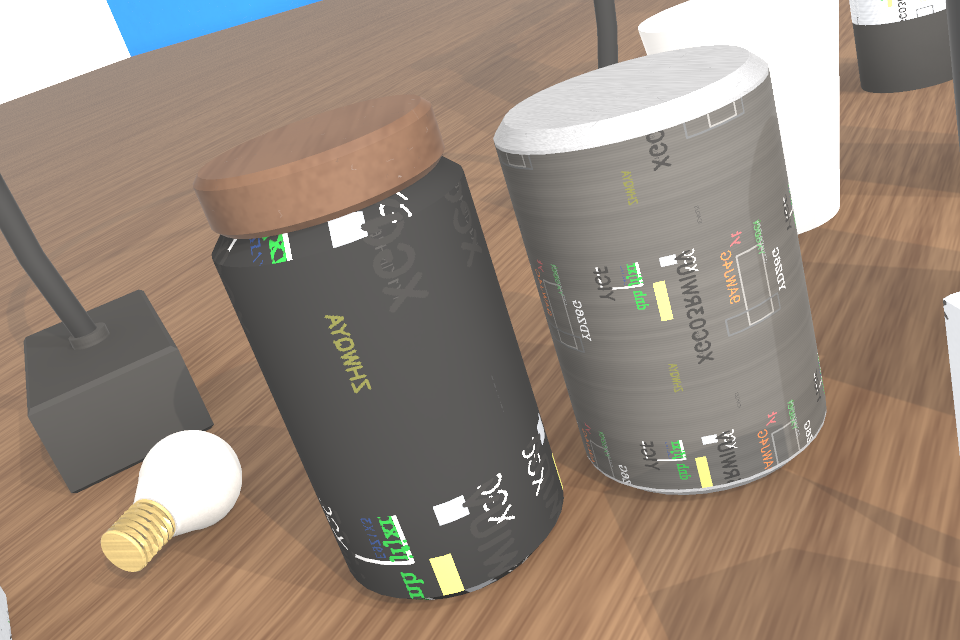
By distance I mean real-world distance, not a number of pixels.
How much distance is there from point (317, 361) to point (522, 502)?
68mm

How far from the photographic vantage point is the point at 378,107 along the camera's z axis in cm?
23.7

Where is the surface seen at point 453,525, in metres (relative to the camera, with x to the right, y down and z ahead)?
(-0.007, 0.052, 0.238)

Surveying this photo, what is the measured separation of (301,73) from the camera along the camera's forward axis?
1.624m

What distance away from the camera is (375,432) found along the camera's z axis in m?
0.227

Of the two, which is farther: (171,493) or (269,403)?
(269,403)

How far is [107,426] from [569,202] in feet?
0.784

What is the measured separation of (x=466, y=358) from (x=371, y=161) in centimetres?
5.3

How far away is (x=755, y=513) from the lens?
0.249 m

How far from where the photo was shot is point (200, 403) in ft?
1.291

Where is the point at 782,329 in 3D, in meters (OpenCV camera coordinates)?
(0.079, 0.002, 0.246)

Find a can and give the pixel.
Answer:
[669,266]

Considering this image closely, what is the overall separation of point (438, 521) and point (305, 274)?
73mm

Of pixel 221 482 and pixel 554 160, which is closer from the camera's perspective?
pixel 554 160

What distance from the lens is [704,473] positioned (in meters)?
0.255

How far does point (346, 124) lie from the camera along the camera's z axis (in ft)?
0.748

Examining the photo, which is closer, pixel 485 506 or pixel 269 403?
pixel 485 506

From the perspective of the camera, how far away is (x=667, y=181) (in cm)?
22.1
